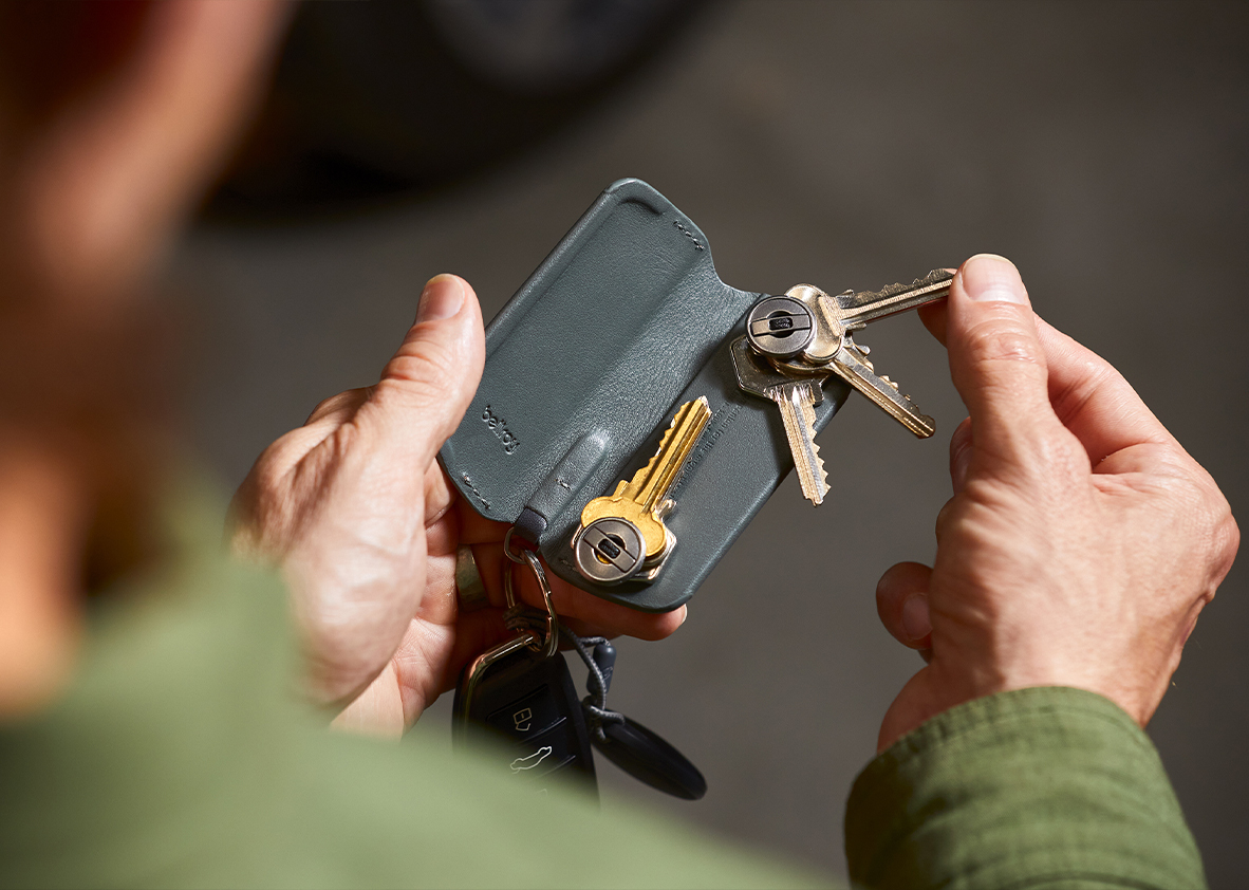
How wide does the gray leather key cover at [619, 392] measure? 9.4 cm.
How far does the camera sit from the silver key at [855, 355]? 28.5 cm.
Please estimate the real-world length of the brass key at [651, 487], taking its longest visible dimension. 5.3 cm.
